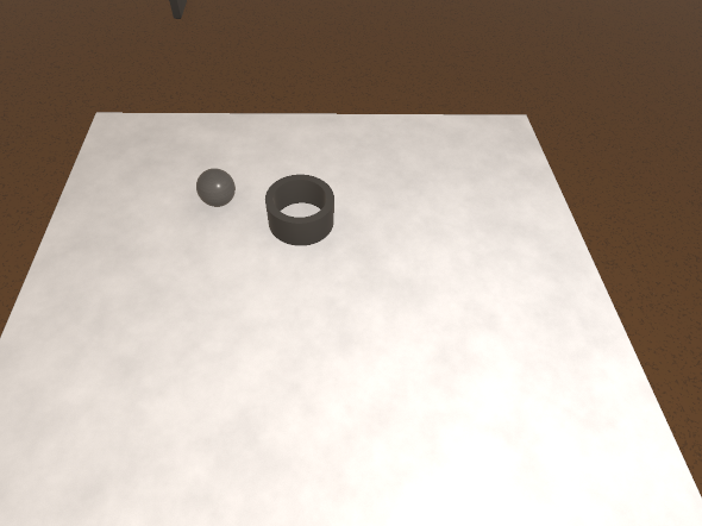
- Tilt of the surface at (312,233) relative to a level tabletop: 90 deg
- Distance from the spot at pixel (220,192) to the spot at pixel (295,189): 4.3 inches
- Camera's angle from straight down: 38 deg
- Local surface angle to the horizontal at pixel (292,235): 90 deg
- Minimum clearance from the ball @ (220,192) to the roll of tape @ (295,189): 2.2 inches
